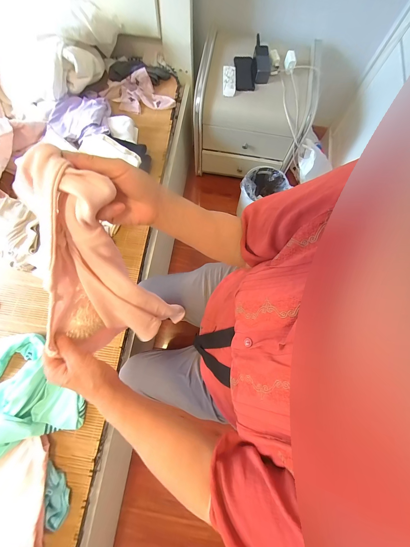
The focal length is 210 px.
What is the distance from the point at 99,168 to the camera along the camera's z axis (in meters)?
0.240

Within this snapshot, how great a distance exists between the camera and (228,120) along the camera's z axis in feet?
3.052

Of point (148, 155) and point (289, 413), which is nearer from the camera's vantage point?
point (289, 413)

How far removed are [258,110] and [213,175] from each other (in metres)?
0.417

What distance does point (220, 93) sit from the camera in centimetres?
88.5

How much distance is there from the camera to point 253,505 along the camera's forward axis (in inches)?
9.00

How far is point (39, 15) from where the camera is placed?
2.634 ft

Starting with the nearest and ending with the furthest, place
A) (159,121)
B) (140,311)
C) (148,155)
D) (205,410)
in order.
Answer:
(140,311) < (205,410) < (148,155) < (159,121)

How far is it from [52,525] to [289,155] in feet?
4.889

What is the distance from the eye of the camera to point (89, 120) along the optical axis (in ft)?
2.558

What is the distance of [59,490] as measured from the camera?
54.4 cm

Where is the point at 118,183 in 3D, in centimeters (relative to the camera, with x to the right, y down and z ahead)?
(-10.2, -10.6, 25.3)

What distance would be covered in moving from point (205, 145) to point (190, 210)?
91.3cm

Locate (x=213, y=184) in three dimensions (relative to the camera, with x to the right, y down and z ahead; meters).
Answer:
(0.051, -0.538, 1.298)

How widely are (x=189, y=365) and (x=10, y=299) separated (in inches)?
24.67

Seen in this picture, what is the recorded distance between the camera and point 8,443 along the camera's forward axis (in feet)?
1.788

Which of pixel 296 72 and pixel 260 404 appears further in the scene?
pixel 296 72

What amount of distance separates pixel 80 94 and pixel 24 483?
50.49 inches

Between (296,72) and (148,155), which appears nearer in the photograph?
(148,155)

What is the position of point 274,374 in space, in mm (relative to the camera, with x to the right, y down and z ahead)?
(84, 121, 258)

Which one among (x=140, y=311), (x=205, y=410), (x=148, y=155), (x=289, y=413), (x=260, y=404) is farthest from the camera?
(x=148, y=155)

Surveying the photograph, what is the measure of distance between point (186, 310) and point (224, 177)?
37.89 inches

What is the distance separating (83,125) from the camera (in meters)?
0.785
